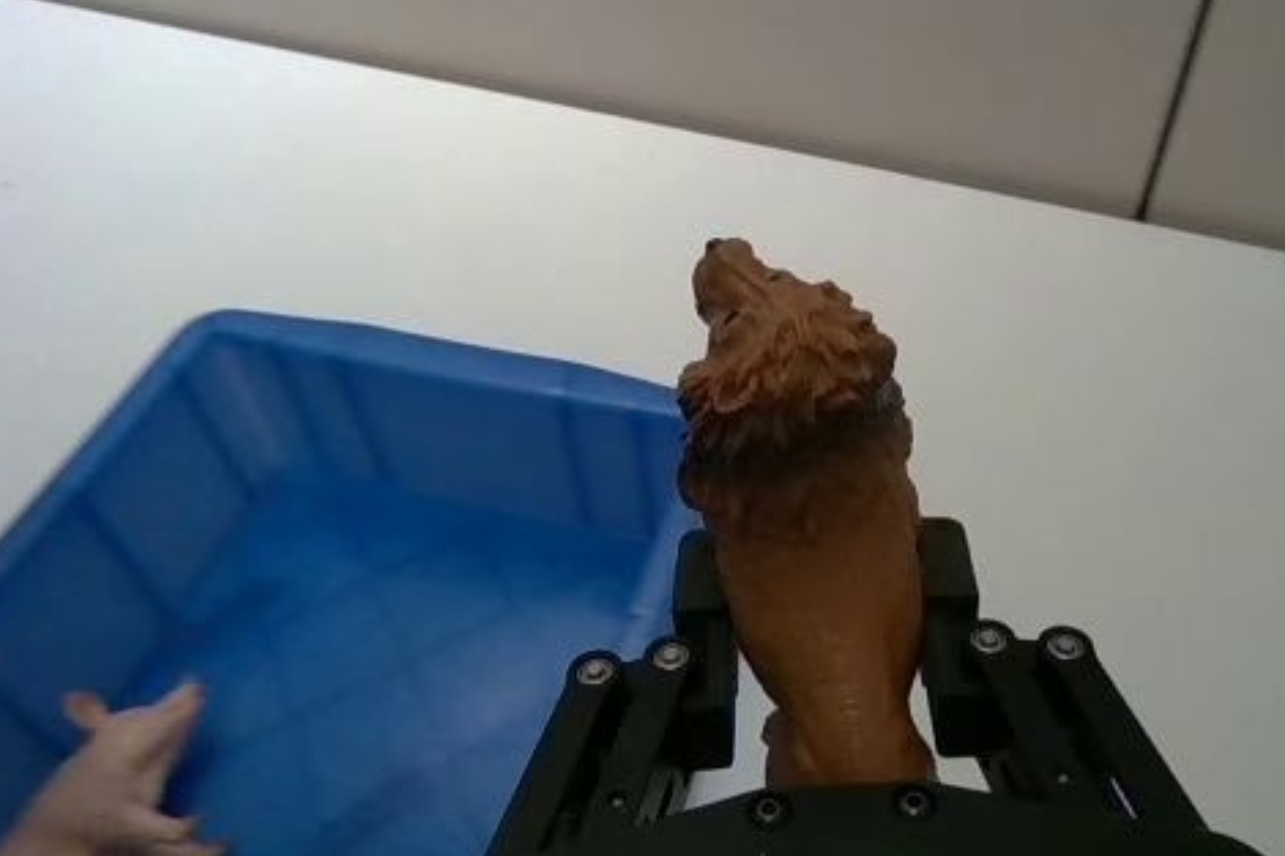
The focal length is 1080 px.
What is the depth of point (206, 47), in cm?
58.7
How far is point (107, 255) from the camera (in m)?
0.466
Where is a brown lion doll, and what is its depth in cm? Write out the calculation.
Pixel: (799, 428)
Edges: (703, 515), (916, 504)
Span in pixels = √((916 - 703)² + (515 - 504)²) = 213 px
Physical span ≈ 3.1 cm
Distance = focal length × physical span / span in pixels = 1080 × 3.1 / 213 = 15.7 cm
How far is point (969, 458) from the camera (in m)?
0.397
